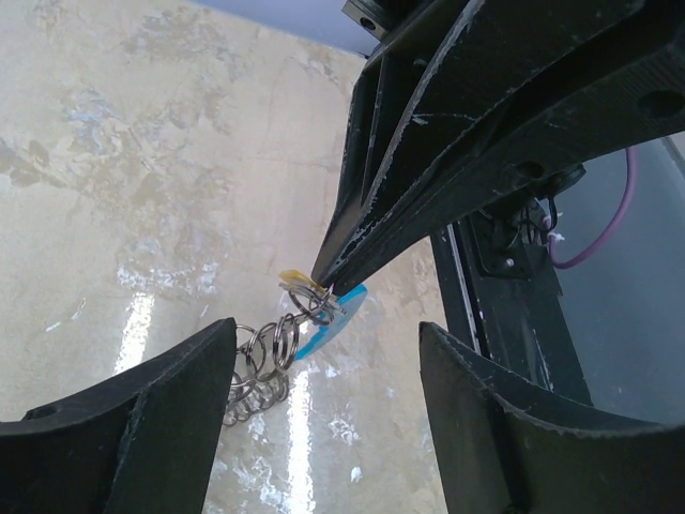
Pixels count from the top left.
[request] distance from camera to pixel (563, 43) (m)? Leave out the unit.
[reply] 0.078
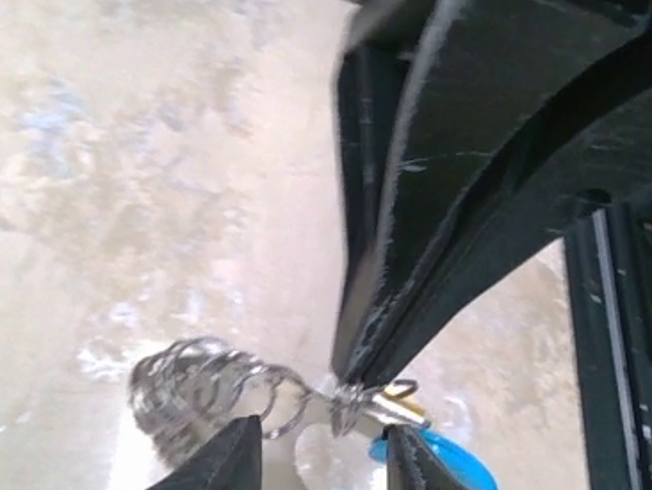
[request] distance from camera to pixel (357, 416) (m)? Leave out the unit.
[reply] 0.177
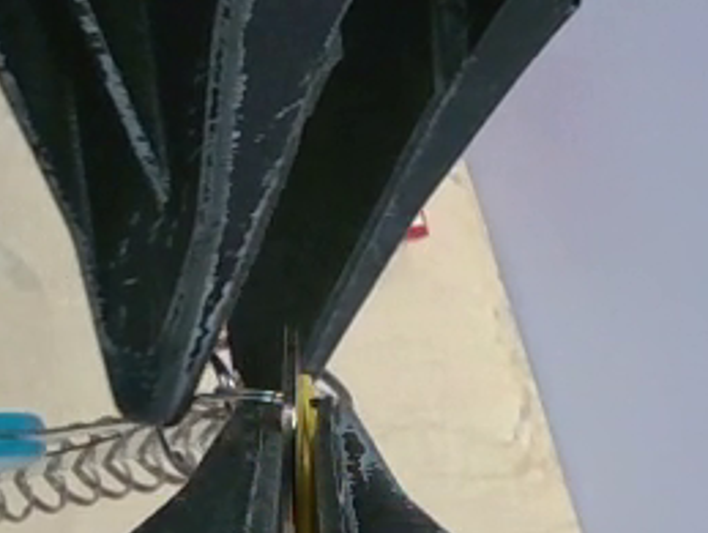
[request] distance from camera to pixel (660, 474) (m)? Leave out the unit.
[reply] 0.749
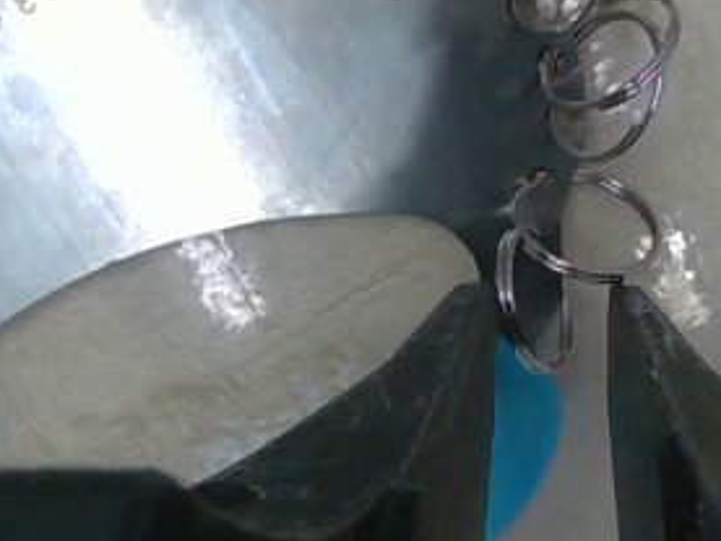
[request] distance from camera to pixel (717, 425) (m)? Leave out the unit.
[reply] 0.091
